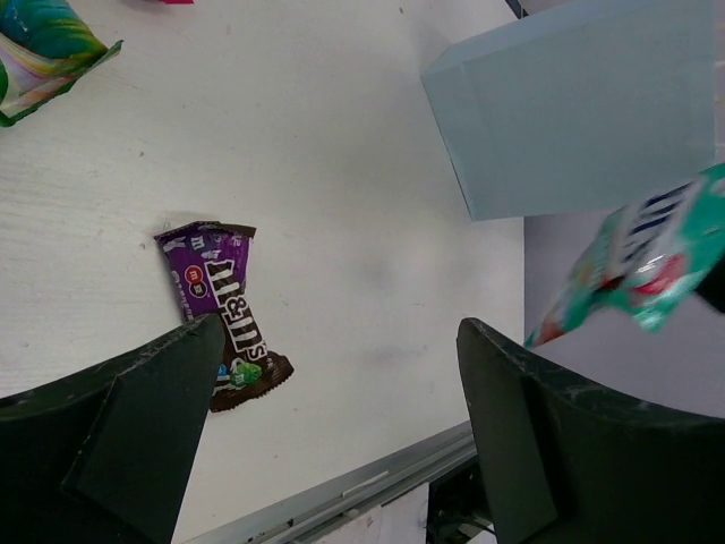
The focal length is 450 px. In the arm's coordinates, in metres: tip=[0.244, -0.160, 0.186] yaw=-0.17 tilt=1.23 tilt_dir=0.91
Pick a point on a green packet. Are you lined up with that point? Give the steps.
Green packet: at (658, 246)
Where the gripper would land if lowered straight down: (111, 323)
Error right in the picture: about 0.195 m
Error up in the picture: about 0.044 m
Picture right, in the arm's axes = (cos(yaw), sin(yaw)) = (cos(-0.17), sin(-0.17)) = (0.986, -0.169)
Picture up, in the arm's axes = (-sin(yaw), cos(yaw)) = (0.169, 0.986)
Move = error right * picture right + error up * picture up = 0.195 * (0.986, -0.169) + 0.044 * (0.169, 0.986) = (0.200, 0.010) m
Target = tip + move = (0.244, -0.160) + (0.200, 0.010) = (0.444, -0.150) m
Distance to move = sqrt(0.200^2 + 0.010^2) = 0.200 m
Lined up (within 0.02 m)? 0.200 >= 0.02, so no
